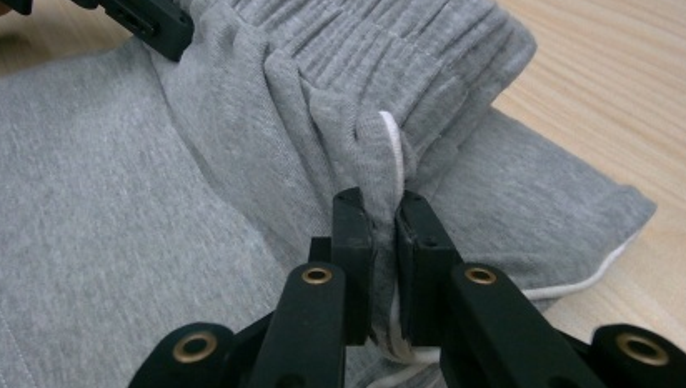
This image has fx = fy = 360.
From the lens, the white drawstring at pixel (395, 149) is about 9.2 centimeters away.
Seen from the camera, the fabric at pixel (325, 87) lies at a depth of 10.9 centimeters.
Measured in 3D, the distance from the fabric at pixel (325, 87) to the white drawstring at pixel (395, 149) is 3.3 centimeters.
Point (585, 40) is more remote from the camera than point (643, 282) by 6.4 centimeters.
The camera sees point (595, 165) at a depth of 14.5 centimeters.
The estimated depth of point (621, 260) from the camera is 12.1 centimeters.
